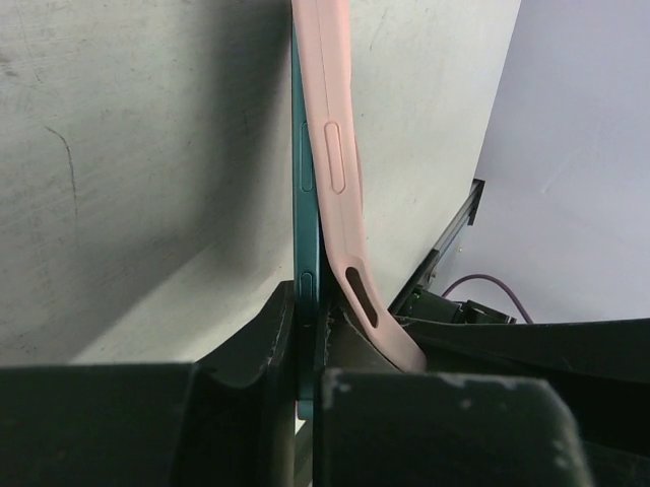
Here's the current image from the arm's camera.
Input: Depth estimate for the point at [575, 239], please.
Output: 65.5cm
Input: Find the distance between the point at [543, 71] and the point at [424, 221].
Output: 30.4cm
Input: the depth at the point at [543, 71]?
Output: 54.9cm
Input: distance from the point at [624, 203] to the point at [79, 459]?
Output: 72.8cm
